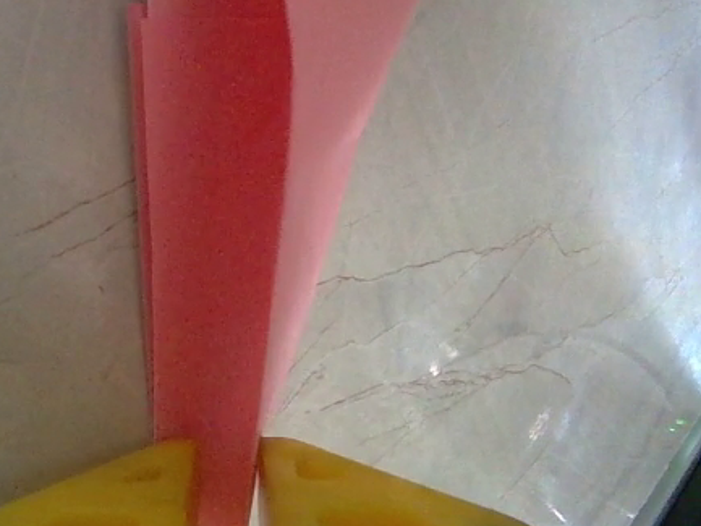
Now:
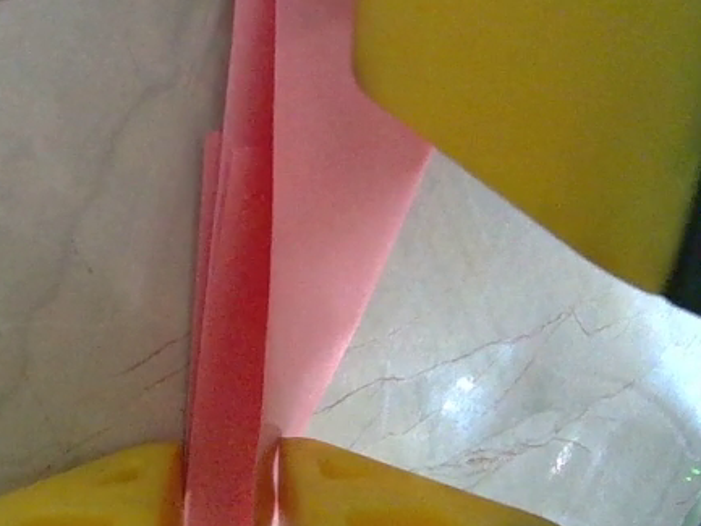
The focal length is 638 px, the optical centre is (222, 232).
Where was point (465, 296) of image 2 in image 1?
[430, 194]
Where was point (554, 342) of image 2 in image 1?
[530, 258]
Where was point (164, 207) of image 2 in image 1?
[64, 37]
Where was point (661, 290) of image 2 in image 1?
moved
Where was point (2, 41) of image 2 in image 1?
out of view
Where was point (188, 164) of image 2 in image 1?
out of view
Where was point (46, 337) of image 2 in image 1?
out of view
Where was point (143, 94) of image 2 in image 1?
out of view
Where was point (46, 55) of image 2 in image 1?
out of view
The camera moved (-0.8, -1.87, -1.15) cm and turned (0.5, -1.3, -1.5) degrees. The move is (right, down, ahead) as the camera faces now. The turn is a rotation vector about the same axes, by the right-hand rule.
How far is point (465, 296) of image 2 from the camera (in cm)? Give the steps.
Same point in image 1: (430, 194)
Lens distortion: small
Without the rotation = (430, 194) rotated by (-0.5, 1.3, 1.5) degrees = (447, 205)
Parallax in y = 205 - 296 = -91 px
Pixels from centre = 205 - 232 = -27 px
Depth = (focal length × move down - pixels from centre × move ahead) / parallax = (638 × (-1.87) - (-27) × (-1.15)) / (-91) = (-1193.06 - 31.05) / (-91) = -1224.11 / (-91) = 13.5 cm
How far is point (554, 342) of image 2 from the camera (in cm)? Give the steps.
Same point in image 1: (530, 258)
Lens distortion: small
Without the rotation = (530, 258) rotated by (-0.5, 1.3, 1.5) degrees = (547, 272)
Parallax in y = 272 - 342 = -70 px
Pixels from centre = 272 - 232 = 40 px
Depth = (focal length × move down - pixels from centre × move ahead) / parallax = (638 × (-1.87) - 40 × (-1.15)) / (-70) = (-1193.06 - (-46)) / (-70) = -1147.06 / (-70) = 16.4 cm
